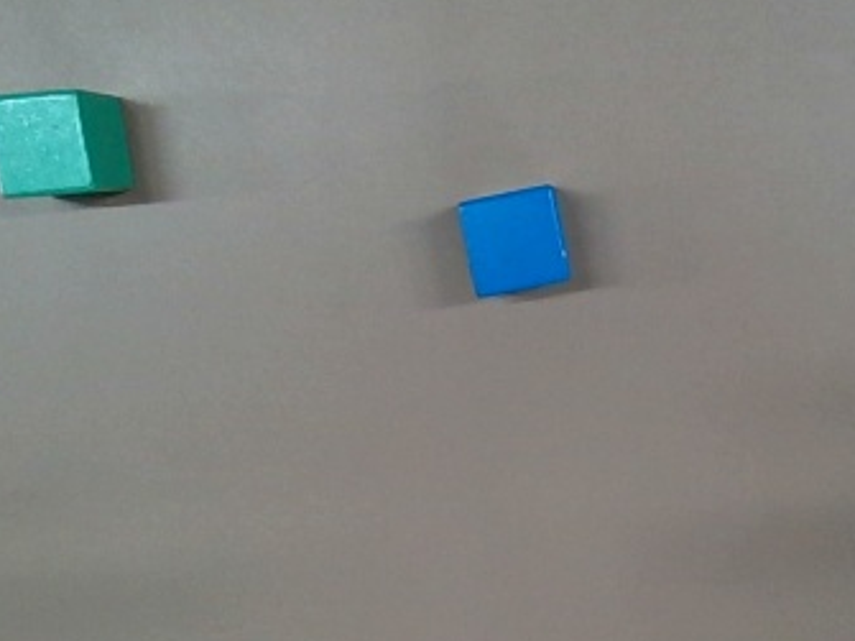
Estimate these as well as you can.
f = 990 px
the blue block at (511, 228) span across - 0.048 m
